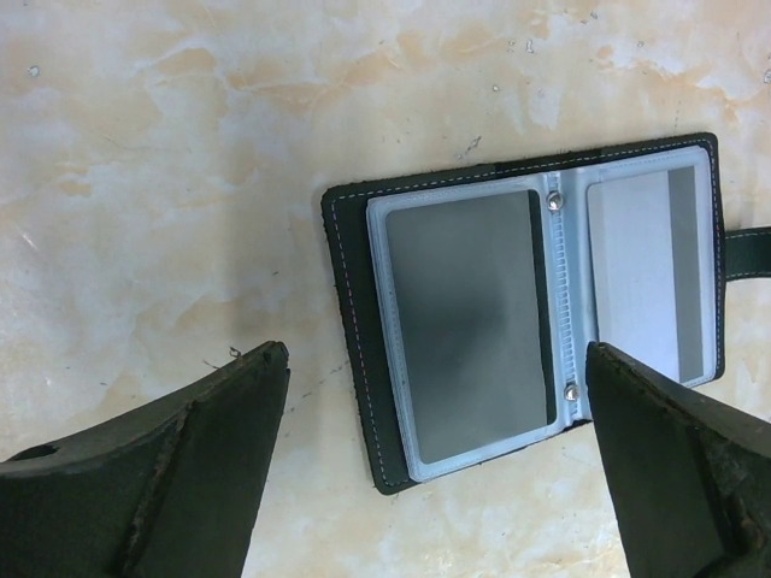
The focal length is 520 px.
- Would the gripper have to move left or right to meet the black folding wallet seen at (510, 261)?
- My answer: right.
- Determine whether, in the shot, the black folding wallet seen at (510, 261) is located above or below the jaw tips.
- The black folding wallet seen at (510, 261) appears above the jaw tips in the shot.
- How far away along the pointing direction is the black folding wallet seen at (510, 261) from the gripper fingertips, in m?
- Approx. 0.037 m.
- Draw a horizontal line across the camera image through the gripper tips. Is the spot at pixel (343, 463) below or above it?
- The spot at pixel (343, 463) appears below the gripper tips in the camera image.
